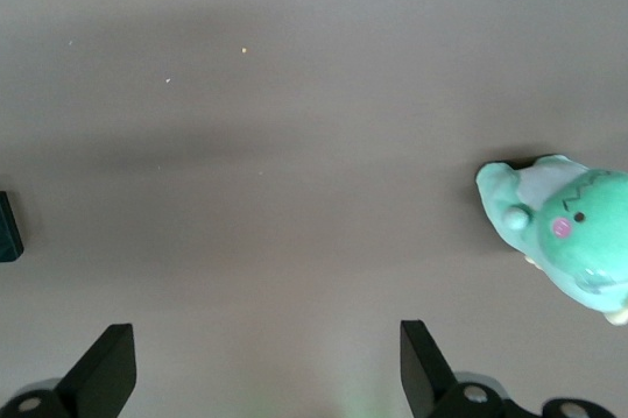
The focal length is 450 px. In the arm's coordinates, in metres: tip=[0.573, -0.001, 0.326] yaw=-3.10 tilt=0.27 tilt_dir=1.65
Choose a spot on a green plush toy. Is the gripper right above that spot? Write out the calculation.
Green plush toy: at (591, 227)
Where the gripper would land: (279, 105)
Error right in the picture ≈ 0.249 m
Error up in the picture ≈ -0.064 m
Picture right, in the arm's axes = (cos(yaw), sin(yaw)) = (cos(-3.10), sin(-3.10)) = (-0.999, -0.042)
Picture up, in the arm's axes = (-sin(yaw), cos(yaw)) = (0.042, -0.999)
Move = error right × picture right + error up × picture up = 0.249 × (-0.999, -0.042) + (-0.064) × (0.042, -0.999) = (-0.251, 0.053) m
Goal = tip + move = (0.573, -0.001) + (-0.251, 0.053) = (0.322, 0.052) m
Distance to move = √((-0.251)² + 0.053²) = 0.257 m
Lined up (within 0.02 m)? 0.257 ≥ 0.02, so no
